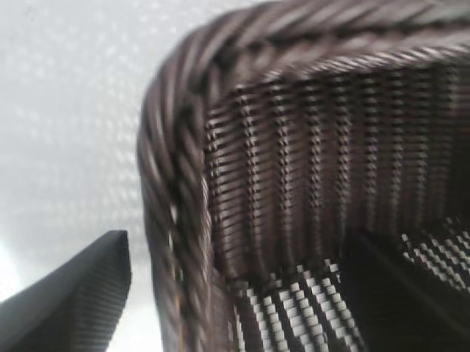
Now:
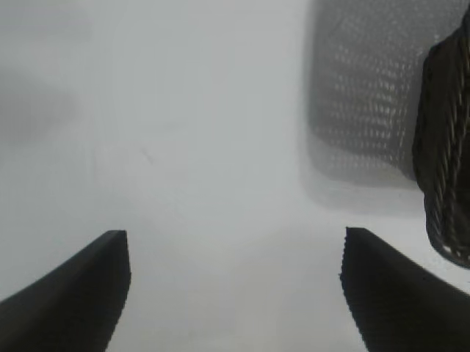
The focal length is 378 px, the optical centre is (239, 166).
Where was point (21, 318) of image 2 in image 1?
on the gripper
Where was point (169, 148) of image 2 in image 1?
out of view
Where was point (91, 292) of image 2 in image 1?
on the gripper
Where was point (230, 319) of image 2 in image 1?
out of view
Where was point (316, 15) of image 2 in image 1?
out of view
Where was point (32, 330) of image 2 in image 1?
on the gripper
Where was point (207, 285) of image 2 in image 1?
out of view
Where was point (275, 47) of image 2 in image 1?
out of view
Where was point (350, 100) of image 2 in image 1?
[74, 195]
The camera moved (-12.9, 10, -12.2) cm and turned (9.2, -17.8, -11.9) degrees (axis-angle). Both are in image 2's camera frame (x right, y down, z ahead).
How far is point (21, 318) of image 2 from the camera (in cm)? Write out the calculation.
In image 1: it moves with the camera, so can't triangulate
Depth by eye ≈ 6.7 cm
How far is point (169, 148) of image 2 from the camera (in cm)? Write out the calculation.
In image 1: out of view, so can't triangulate
Depth by eye ≈ 34.8 cm
